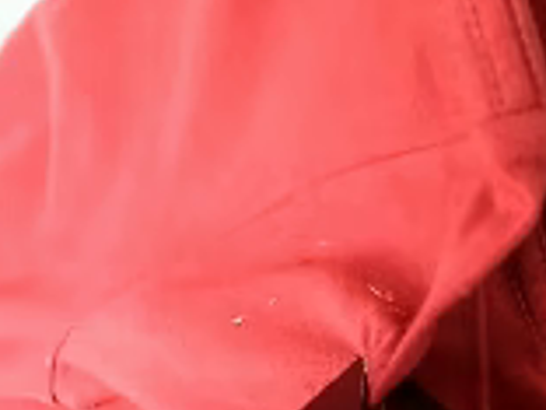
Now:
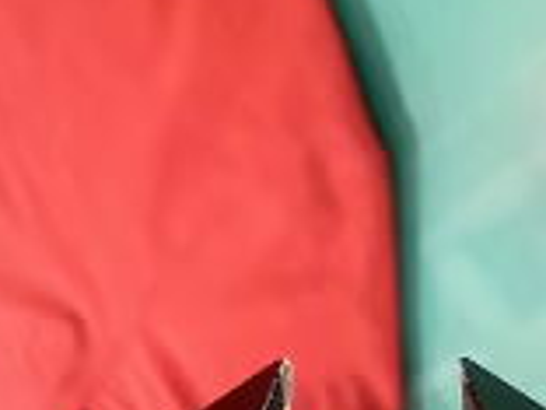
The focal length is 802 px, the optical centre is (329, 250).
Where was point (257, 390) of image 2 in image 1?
on the gripper
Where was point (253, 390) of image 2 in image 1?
on the gripper
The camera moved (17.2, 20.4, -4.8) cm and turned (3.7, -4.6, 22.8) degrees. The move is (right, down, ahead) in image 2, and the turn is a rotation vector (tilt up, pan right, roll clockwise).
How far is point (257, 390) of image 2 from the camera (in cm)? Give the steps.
Same point in image 1: it moves with the camera, so can't triangulate
Depth by eye ≈ 14.9 cm
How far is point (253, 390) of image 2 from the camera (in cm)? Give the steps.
Same point in image 1: it moves with the camera, so can't triangulate
Depth by eye ≈ 14.9 cm
